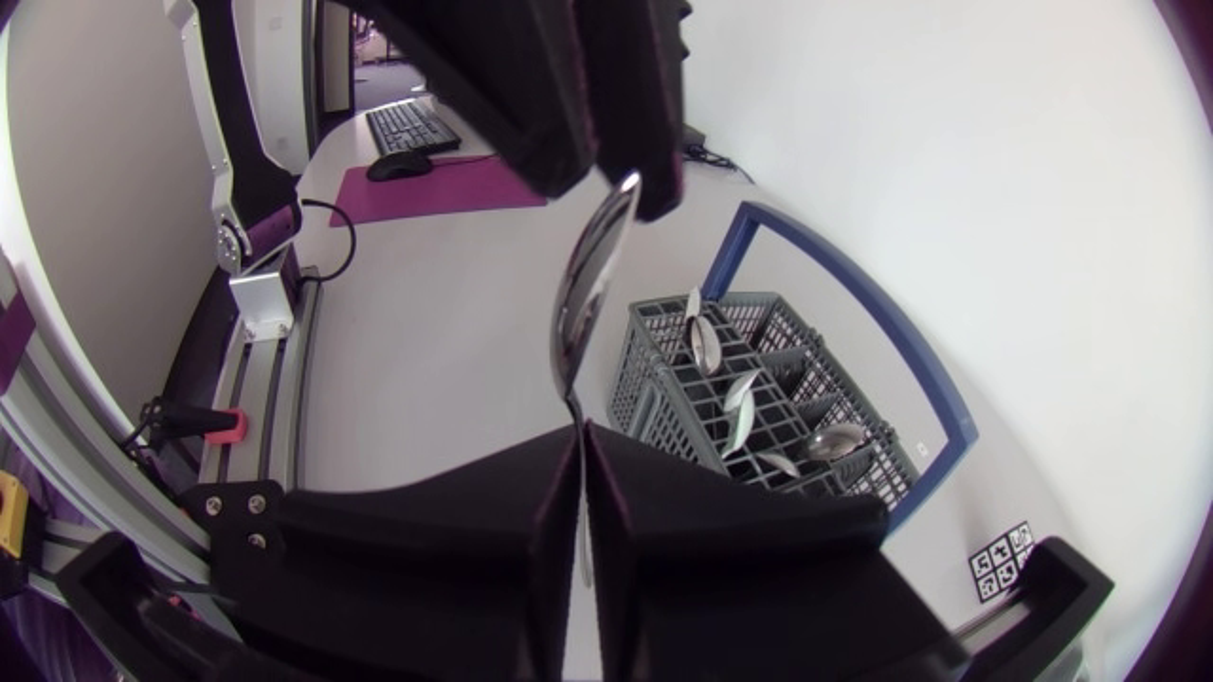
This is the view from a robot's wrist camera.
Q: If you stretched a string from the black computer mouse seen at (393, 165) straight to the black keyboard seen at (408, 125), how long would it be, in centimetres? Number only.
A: 29.7
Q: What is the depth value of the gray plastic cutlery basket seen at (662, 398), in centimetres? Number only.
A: 27.5
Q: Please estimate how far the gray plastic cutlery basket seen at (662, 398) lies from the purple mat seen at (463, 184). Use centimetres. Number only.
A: 57.1
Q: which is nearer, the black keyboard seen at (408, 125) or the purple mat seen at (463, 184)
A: purple mat
